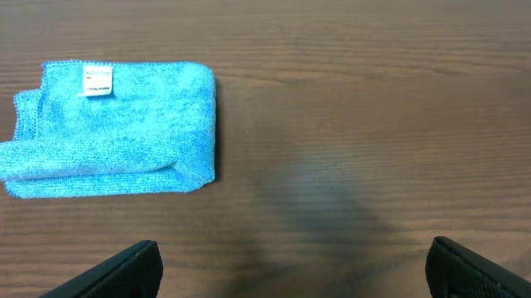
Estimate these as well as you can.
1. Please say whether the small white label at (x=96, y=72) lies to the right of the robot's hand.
No
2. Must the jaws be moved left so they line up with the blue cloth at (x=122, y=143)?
Yes
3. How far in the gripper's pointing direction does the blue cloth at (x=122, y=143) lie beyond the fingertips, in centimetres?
Approx. 12.0 centimetres
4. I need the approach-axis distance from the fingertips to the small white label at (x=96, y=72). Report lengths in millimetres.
Approx. 179 millimetres
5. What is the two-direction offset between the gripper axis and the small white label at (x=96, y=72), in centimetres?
16.4 centimetres to the left, then 2.3 centimetres up
